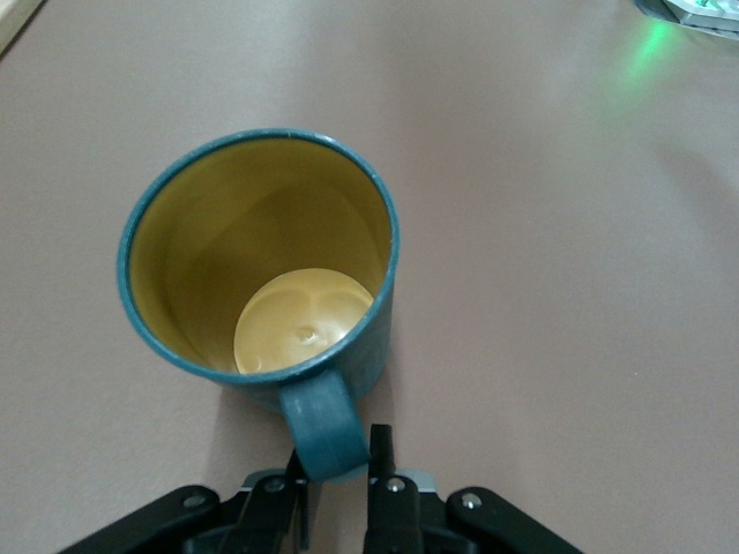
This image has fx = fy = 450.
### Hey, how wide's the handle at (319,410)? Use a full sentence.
In reality, the handle at (319,410) is 17 millimeters wide.

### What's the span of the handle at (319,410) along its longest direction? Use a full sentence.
Measured along its longest side, the handle at (319,410) is about 26 millimeters.

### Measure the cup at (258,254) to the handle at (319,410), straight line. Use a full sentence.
A straight line from the cup at (258,254) to the handle at (319,410) would be 90 millimeters long.

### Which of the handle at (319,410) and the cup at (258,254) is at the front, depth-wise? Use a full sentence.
Of the handle at (319,410) and the cup at (258,254), the camera is closer to the handle.

